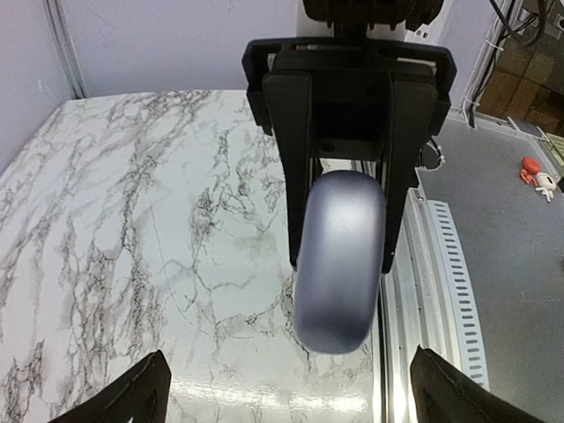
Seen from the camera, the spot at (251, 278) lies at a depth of 331 mm.
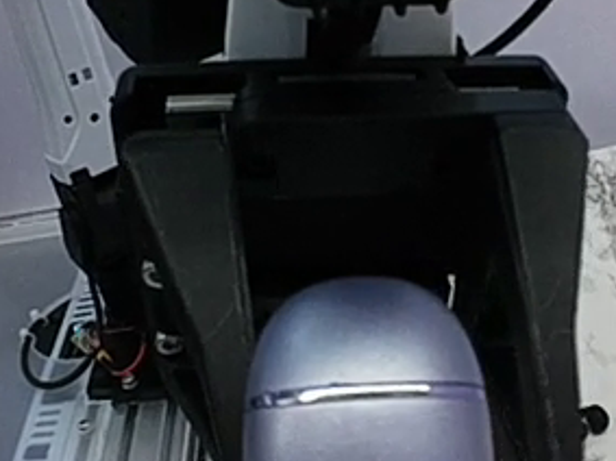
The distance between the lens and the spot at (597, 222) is 599 mm.
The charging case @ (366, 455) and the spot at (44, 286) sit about 652 mm from each other.
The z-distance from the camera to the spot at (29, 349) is 584 mm.
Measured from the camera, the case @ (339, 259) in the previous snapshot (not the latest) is 88 mm away.
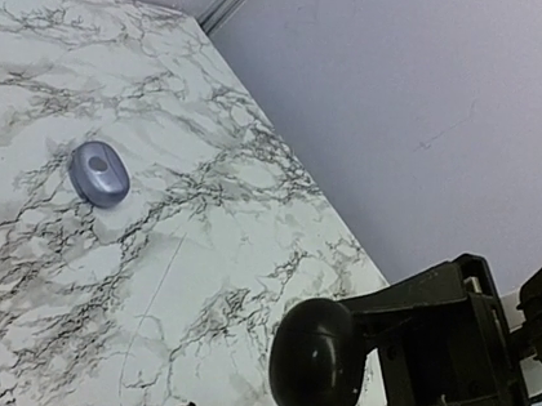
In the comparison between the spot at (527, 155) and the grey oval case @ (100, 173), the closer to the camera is the grey oval case @ (100, 173).
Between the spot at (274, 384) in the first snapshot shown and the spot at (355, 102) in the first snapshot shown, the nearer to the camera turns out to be the spot at (355, 102) in the first snapshot shown.
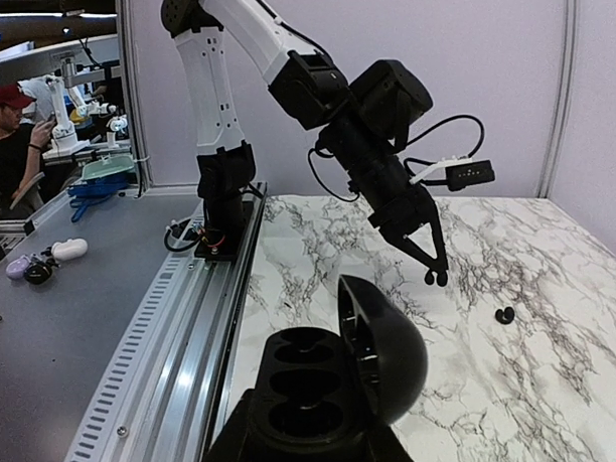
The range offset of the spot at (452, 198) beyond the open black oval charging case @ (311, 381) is 641 mm.
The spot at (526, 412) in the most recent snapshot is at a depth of 269 mm.
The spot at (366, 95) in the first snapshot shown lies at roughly 120 mm from the camera.
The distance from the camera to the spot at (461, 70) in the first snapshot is 549 mm.
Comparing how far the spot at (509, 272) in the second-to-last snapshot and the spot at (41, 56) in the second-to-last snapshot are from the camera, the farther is the spot at (509, 272) in the second-to-last snapshot.
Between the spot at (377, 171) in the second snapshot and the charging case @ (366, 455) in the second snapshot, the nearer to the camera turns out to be the charging case @ (366, 455) in the second snapshot.
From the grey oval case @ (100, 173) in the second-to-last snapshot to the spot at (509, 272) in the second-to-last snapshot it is 610 mm.
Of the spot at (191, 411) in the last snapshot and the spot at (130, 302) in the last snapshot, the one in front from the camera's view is the spot at (191, 411) in the last snapshot.
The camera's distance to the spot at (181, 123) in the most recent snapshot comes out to 712 mm.
